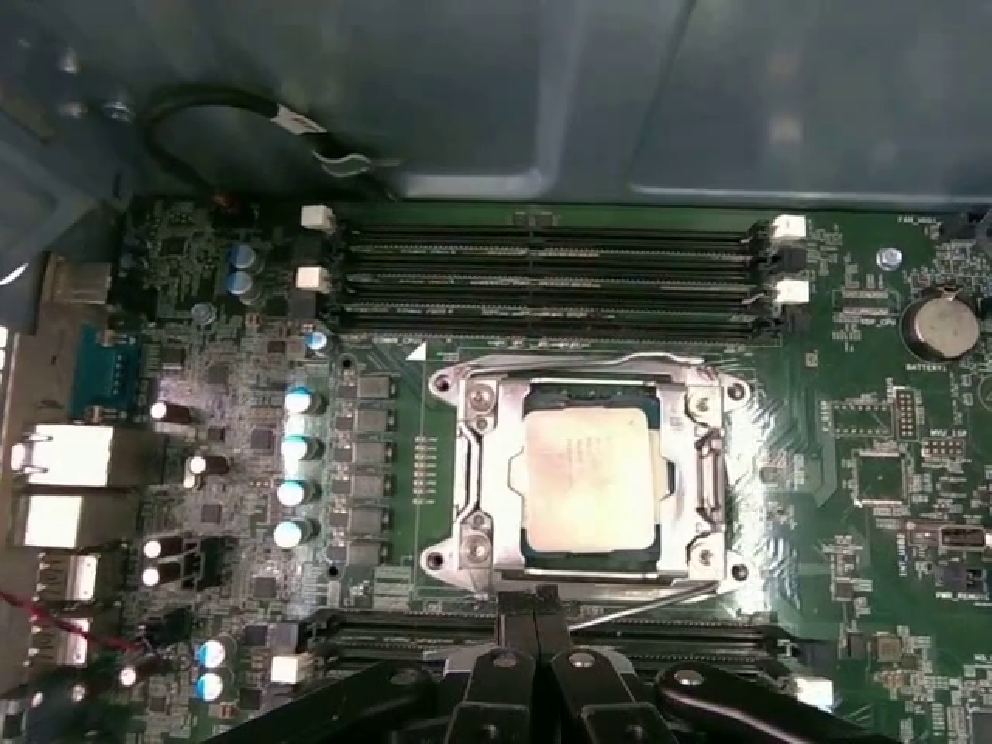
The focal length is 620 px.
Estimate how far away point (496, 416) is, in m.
0.192
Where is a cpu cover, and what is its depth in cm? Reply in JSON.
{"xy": [473, 467], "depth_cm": 19.0}
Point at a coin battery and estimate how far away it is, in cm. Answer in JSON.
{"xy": [941, 324], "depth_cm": 19.3}
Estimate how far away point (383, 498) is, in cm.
19.3
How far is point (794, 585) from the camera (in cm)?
18.8
